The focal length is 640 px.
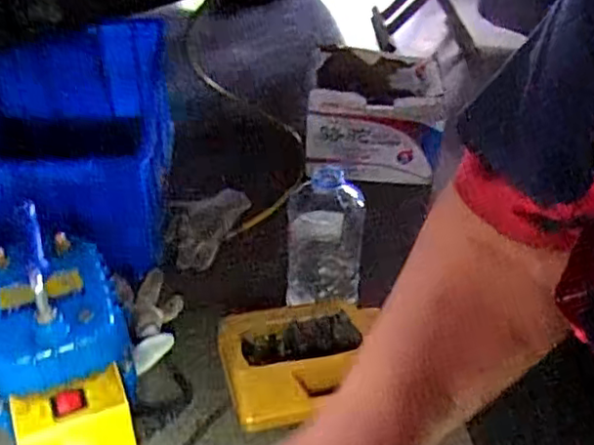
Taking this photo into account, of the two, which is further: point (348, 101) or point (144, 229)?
point (348, 101)

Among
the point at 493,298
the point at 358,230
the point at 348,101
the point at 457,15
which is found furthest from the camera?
the point at 457,15

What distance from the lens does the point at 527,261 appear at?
0.327 m

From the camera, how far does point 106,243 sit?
995 millimetres

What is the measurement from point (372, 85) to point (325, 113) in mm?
116

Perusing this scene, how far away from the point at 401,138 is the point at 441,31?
0.678 m

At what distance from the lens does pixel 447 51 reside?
1.686 meters

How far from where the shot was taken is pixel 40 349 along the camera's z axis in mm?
657

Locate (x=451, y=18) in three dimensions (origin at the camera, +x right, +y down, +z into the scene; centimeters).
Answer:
(40.1, -52.9, 163.9)

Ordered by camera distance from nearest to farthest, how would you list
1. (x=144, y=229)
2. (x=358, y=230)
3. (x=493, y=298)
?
(x=493, y=298) → (x=358, y=230) → (x=144, y=229)

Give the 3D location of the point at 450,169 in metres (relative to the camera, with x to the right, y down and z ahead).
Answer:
(0.300, -0.104, 1.235)

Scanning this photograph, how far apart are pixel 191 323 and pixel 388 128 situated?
0.502 meters

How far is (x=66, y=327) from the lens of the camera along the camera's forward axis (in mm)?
676

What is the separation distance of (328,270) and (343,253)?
1.42 inches

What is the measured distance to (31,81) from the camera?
86.6 centimetres

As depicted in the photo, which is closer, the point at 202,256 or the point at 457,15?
the point at 202,256

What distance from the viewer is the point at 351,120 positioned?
116.3 centimetres

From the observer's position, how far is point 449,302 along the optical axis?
0.333 metres

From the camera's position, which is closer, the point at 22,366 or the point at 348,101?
the point at 22,366

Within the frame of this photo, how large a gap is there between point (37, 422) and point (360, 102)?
2.518 ft

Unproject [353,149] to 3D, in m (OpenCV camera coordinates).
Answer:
(0.105, -0.135, 1.185)

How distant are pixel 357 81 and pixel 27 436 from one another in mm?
804

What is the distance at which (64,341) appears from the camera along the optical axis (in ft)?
2.185
